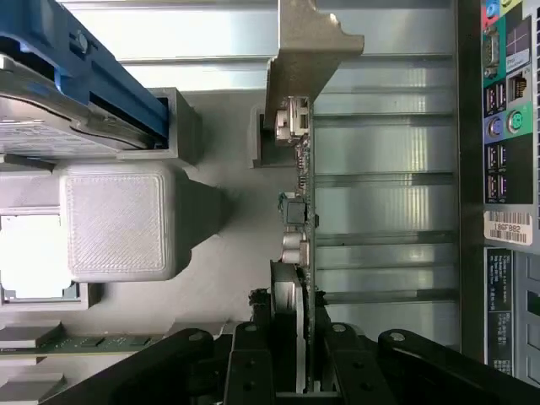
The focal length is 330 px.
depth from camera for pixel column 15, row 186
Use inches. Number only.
8.5
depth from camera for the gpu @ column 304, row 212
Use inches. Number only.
5.4
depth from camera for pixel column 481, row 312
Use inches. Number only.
8.3
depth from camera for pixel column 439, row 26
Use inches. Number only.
8.6
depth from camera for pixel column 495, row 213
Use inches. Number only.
7.8
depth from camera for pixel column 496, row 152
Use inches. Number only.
7.7
